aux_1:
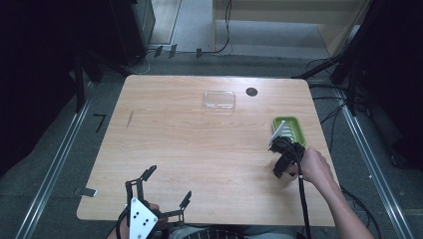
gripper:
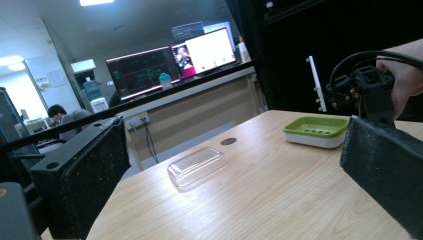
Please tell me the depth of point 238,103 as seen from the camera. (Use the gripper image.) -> 179.9 cm
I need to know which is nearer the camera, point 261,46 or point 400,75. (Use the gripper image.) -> point 400,75
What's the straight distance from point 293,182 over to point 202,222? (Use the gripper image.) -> 17.3 cm
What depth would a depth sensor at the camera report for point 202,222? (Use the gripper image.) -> 34.9 cm
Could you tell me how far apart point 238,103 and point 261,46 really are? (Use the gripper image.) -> 72.6 cm
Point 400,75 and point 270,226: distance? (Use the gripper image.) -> 26.3 cm
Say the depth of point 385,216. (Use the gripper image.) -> 26.7 cm
